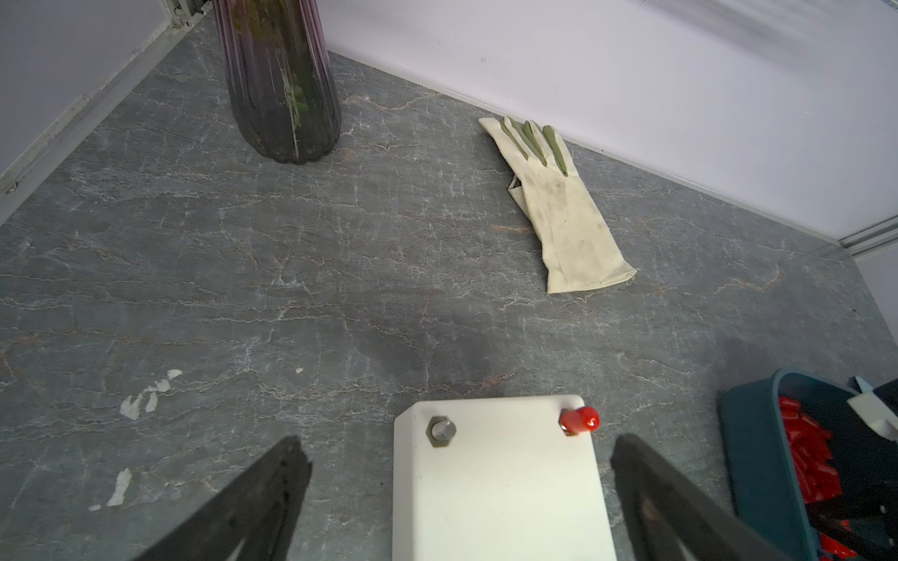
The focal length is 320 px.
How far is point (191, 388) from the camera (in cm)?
23.7
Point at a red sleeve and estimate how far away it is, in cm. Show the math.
Position in the image: (578, 420)
Edge pixels: (560, 424), (599, 417)
Span in the image = √((599 - 560)² + (424 - 417)²) = 40 px
True span ≈ 2.4 cm
Depth = focal length · true span / span in the image = 320 · 2.4 / 40 = 19.2 cm
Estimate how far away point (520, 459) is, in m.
0.173
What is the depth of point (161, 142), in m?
0.310
